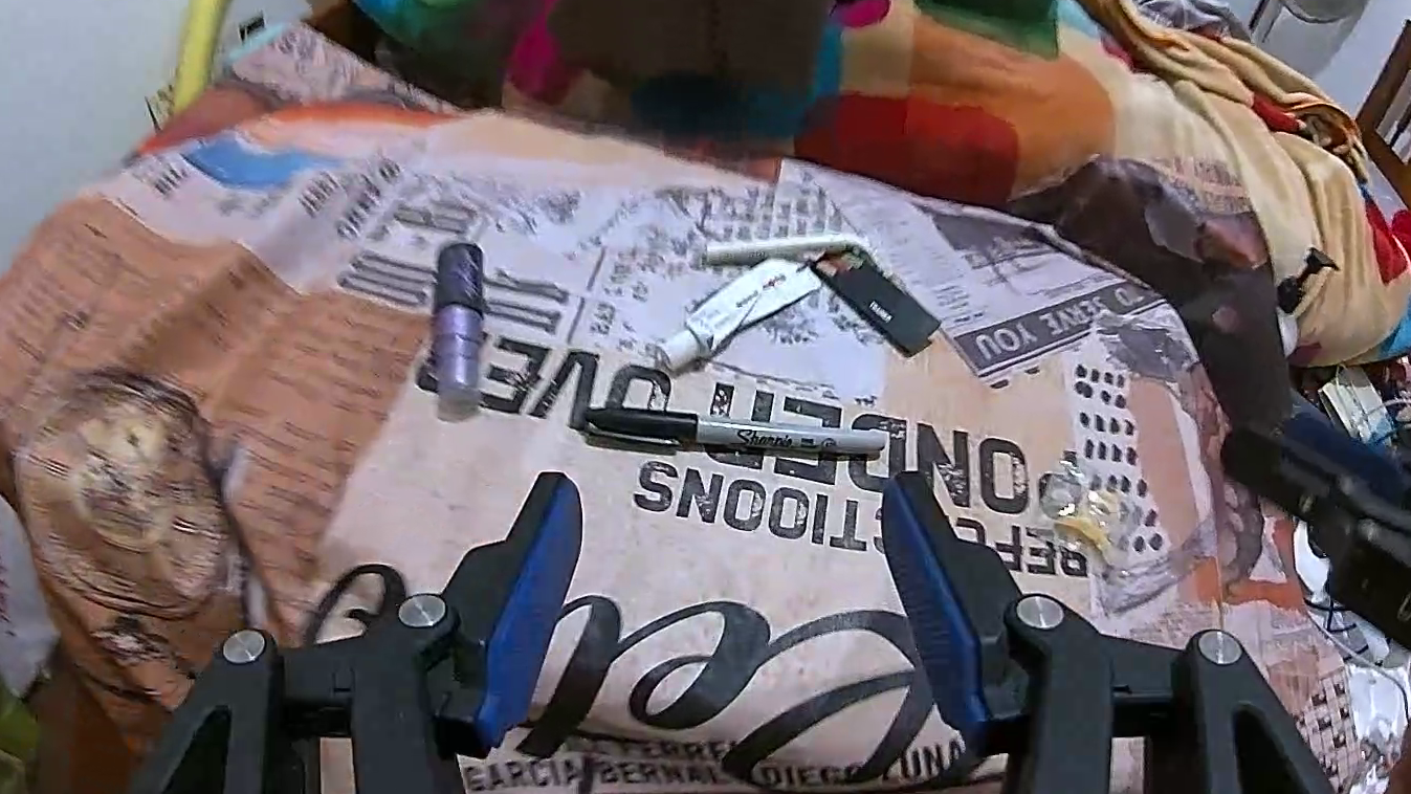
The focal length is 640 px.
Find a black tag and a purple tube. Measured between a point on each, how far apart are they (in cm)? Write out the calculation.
Black tag: pixel (889, 310), depth ≈ 33.2 cm
Purple tube: pixel (460, 331), depth ≈ 27.3 cm
Offset across the image ≈ 20.6 cm
Depth offset = 33.2 - 27.3 = 5.9 cm
Total distance = √(offset across the image² + depth offset²) = √(20.6² + 5.9²) = 21.4 cm
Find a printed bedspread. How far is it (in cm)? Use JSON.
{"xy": [731, 601], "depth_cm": 22.9}
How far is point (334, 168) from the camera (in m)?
0.337
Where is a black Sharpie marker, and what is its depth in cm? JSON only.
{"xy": [732, 433], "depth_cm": 27.0}
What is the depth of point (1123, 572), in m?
0.250
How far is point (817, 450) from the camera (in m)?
0.278
